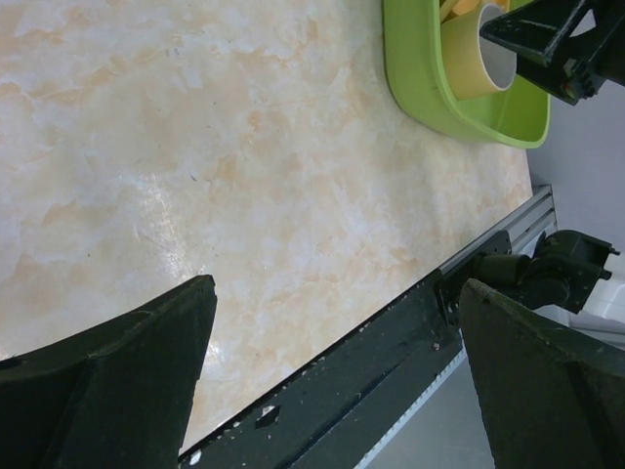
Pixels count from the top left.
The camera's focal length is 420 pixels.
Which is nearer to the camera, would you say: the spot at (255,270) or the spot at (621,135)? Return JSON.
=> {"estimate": "spot at (255,270)"}
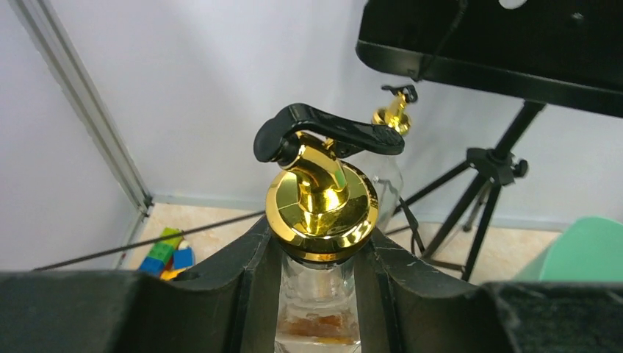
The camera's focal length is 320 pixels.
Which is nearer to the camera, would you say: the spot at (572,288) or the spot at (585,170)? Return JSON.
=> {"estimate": "spot at (572,288)"}
